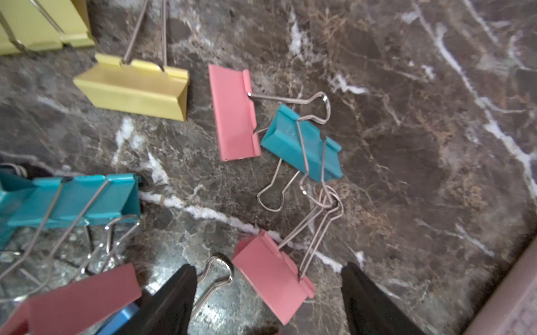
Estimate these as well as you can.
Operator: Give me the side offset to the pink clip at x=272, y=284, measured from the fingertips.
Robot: 0.003 metres right.
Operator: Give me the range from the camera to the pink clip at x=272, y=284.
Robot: Approximately 0.112 metres.
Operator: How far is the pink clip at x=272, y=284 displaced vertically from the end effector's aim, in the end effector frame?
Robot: 0.020 metres down.
